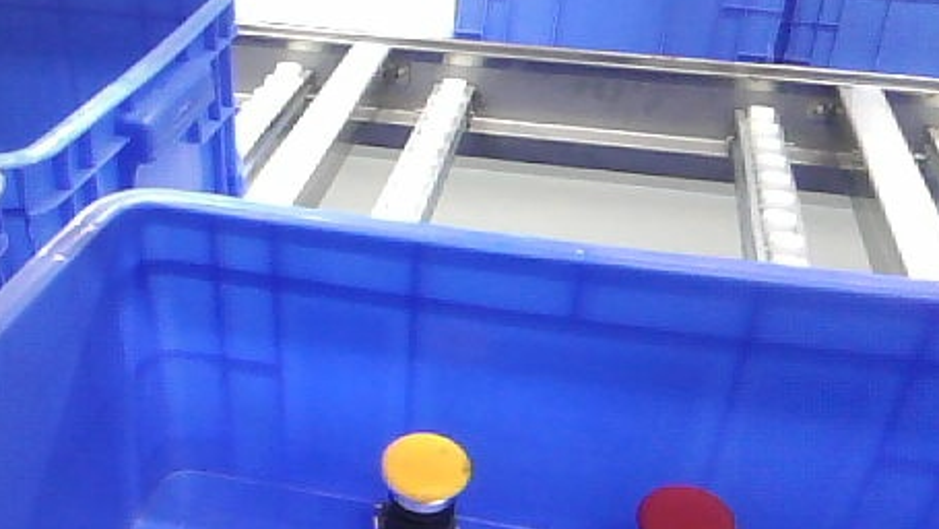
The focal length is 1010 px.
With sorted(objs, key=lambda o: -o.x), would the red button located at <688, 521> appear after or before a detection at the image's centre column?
before
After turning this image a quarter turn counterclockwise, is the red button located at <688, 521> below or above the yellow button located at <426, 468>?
above
